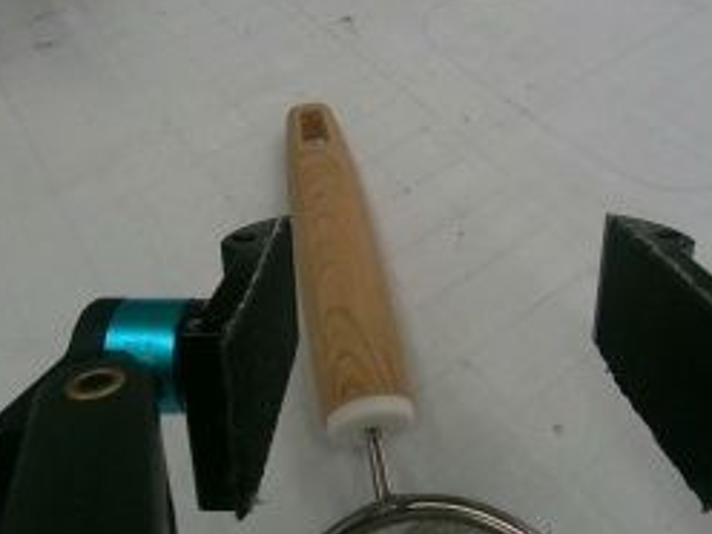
- handle (x, y): (348, 285)
- estimated depth of pixel (569, 397) (cm): 15.4
